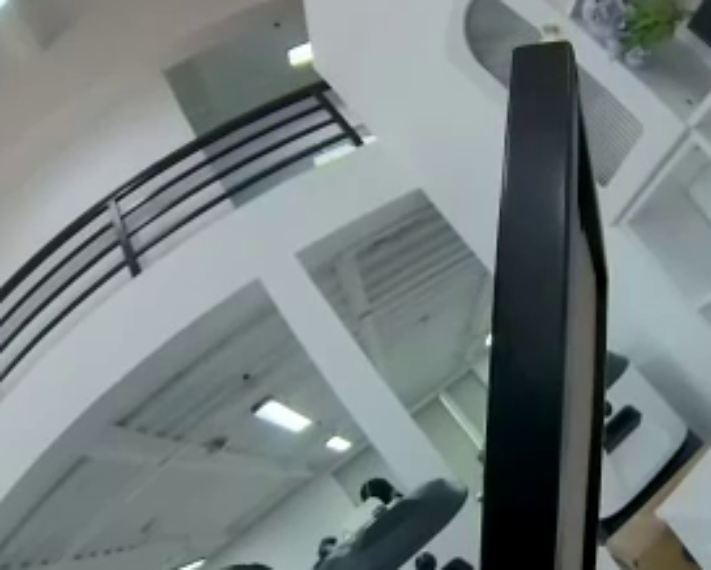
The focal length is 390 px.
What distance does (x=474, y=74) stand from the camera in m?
0.995

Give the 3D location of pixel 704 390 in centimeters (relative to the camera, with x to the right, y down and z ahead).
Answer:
(110.5, 30.0, 90.4)

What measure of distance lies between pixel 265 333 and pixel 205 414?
37.91 inches

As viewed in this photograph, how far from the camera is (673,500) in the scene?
46.2cm

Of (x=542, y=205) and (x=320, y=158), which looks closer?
(x=542, y=205)

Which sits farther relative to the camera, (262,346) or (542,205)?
(262,346)

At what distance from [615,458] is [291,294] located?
5.678 ft

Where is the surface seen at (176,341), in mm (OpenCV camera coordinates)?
(-954, 257, 2207)

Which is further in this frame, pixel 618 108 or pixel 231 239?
pixel 231 239

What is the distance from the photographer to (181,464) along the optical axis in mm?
3636

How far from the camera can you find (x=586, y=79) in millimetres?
666

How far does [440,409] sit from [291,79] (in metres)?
5.233

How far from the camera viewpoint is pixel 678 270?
66.4cm

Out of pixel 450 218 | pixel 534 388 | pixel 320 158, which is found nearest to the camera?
pixel 534 388

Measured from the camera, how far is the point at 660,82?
0.553 m

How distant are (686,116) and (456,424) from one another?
6590 millimetres

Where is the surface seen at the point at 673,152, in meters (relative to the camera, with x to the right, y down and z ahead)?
(0.519, -0.273, 0.551)

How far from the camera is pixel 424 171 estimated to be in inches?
87.40

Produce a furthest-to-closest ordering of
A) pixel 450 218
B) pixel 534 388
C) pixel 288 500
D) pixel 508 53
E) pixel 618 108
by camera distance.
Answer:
1. pixel 288 500
2. pixel 450 218
3. pixel 508 53
4. pixel 618 108
5. pixel 534 388

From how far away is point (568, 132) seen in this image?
4.10 inches

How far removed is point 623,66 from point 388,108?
5.868 feet

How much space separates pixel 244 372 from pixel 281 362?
12.84 inches

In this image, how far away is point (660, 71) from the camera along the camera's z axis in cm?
56.9
